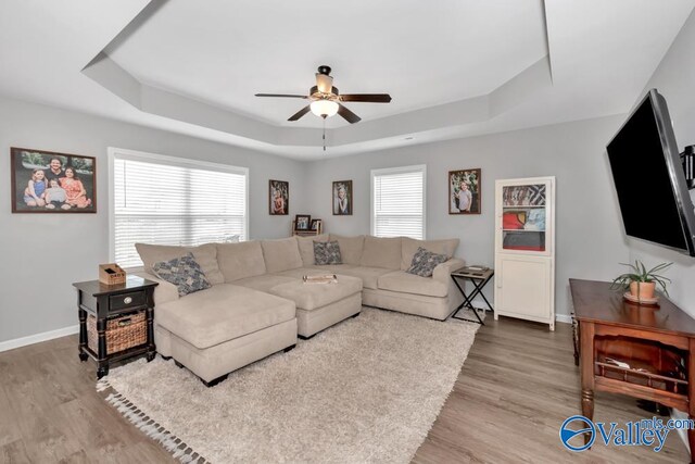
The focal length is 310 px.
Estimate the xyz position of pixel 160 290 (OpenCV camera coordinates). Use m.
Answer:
(-1.71, 0.53, 2.78)

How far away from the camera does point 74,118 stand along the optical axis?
339 cm

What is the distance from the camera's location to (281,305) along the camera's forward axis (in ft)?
9.44

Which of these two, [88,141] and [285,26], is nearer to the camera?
[285,26]

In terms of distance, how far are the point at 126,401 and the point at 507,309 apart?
398 centimetres

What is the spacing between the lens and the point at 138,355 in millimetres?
2740

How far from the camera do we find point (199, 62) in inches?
113

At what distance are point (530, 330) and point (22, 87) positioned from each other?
5.71 m

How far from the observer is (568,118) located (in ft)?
11.9

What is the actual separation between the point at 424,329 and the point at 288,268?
2134mm

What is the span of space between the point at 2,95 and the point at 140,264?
2.13m

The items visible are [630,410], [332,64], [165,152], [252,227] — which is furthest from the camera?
[252,227]

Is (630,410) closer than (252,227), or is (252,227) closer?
(630,410)

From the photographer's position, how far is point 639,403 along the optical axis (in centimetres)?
218

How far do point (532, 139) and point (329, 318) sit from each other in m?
3.46

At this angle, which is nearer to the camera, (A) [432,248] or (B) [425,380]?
(B) [425,380]

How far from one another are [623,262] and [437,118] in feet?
8.93

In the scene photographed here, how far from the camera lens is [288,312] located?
9.56 ft

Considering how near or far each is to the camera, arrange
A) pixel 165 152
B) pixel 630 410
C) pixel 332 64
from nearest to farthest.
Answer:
pixel 630 410 < pixel 332 64 < pixel 165 152

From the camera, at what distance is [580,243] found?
12.1 feet

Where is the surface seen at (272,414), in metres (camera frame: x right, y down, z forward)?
(-0.50, 1.21, 2.03)

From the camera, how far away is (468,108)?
3797 mm

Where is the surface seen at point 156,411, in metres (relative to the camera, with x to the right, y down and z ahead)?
(-1.29, 1.21, 2.06)
